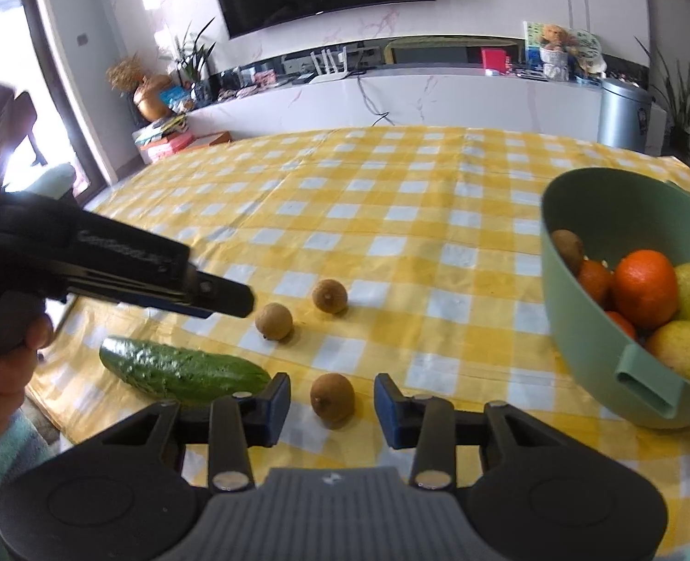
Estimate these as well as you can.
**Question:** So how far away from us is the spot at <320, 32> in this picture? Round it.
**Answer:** around 1.59 metres

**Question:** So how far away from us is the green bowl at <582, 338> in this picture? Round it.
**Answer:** around 0.14 metres

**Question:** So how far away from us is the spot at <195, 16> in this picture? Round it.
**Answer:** around 1.61 metres

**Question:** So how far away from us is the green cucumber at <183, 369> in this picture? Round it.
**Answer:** around 0.19 metres

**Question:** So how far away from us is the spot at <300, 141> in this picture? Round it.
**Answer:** around 0.55 metres

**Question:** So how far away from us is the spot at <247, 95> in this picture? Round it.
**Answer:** around 1.77 metres

